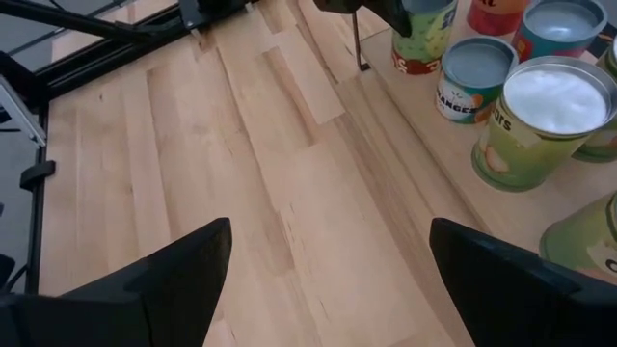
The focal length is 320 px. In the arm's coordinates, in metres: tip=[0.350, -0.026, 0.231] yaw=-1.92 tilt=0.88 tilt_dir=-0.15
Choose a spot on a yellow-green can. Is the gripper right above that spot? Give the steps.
Yellow-green can: at (540, 121)
Where the gripper would land: (373, 305)
Offset right in the picture ≈ 0.128 m
Offset up in the picture ≈ 0.098 m
Picture right, in the arm's axes = (cos(yaw), sin(yaw)) = (cos(-1.92), sin(-1.92)) = (-0.342, -0.940)
Picture up, in the arm's axes = (-sin(yaw), cos(yaw)) = (0.940, -0.342)
Move = offset right × picture right + offset up × picture up = 0.128 × (-0.342, -0.940) + 0.098 × (0.940, -0.342) = (0.048, -0.154) m
Goal = tip + move = (0.350, -0.026) + (0.048, -0.154) = (0.398, -0.180) m
Distance to move = √(0.048² + (-0.154)²) = 0.161 m
Lined up (within 0.02 m)? 0.161 ≥ 0.02, so no
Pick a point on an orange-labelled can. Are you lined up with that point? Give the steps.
Orange-labelled can: at (473, 78)
Where the gripper would land: (373, 305)
Offset right in the picture ≈ 0.115 m
Offset up in the picture ≈ 0.183 m
Picture right, in the arm's axes = (cos(yaw), sin(yaw)) = (cos(-1.92), sin(-1.92)) = (-0.342, -0.940)
Picture up, in the arm's axes = (-sin(yaw), cos(yaw)) = (0.940, -0.342)
Move = offset right × picture right + offset up × picture up = 0.115 × (-0.342, -0.940) + 0.183 × (0.940, -0.342) = (0.133, -0.171) m
Goal = tip + move = (0.350, -0.026) + (0.133, -0.171) = (0.483, -0.197) m
Distance to move = √(0.133² + (-0.171)²) = 0.217 m
Lined up (within 0.02 m)? 0.217 ≥ 0.02, so no
